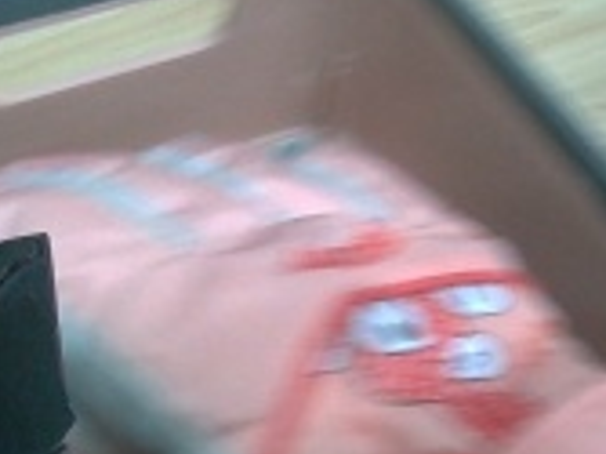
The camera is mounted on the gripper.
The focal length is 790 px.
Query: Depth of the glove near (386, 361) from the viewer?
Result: About 151 millimetres.
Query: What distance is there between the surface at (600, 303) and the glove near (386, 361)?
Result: About 72 millimetres.
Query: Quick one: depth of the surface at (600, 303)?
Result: About 193 millimetres.
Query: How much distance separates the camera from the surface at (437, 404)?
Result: About 147 millimetres.
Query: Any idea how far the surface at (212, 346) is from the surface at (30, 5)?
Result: About 122 millimetres.
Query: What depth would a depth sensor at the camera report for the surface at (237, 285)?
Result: About 159 millimetres.
